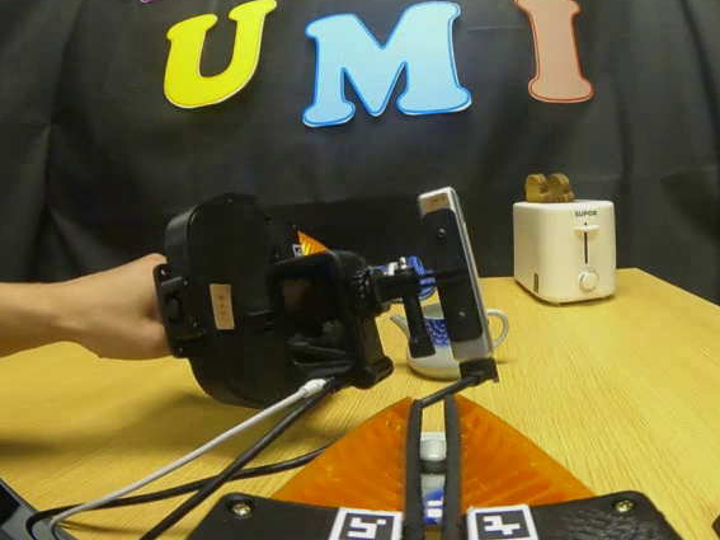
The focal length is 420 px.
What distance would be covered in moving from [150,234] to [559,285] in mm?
857

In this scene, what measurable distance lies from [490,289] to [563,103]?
0.460m

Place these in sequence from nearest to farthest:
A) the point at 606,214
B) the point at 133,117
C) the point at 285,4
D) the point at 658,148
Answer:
the point at 606,214, the point at 658,148, the point at 285,4, the point at 133,117

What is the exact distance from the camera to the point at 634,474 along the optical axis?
17.0 centimetres

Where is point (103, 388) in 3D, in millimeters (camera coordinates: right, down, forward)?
(-272, 146, 348)

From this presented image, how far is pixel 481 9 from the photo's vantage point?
675mm

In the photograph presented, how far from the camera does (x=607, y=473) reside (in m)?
0.180

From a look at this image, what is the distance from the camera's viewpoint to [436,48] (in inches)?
27.81

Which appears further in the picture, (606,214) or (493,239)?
(493,239)

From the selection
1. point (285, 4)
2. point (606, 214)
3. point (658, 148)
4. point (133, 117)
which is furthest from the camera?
point (133, 117)

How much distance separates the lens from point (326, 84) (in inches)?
29.77

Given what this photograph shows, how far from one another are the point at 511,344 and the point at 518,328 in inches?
2.29

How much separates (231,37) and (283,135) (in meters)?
0.323

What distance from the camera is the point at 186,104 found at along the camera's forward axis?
80.1 cm

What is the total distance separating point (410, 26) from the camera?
70.8 centimetres

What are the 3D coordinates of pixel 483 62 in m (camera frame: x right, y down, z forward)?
(0.238, -0.474, 0.695)

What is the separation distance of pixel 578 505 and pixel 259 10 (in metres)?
1.046

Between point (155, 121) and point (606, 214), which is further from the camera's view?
point (155, 121)

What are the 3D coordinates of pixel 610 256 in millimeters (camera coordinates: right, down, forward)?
(356, -15, 504)

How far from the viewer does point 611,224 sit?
0.496 meters

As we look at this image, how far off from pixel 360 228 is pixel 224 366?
2.110ft

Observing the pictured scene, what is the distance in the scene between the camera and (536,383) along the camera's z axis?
32.3 cm

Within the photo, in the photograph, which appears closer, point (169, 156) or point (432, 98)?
point (432, 98)
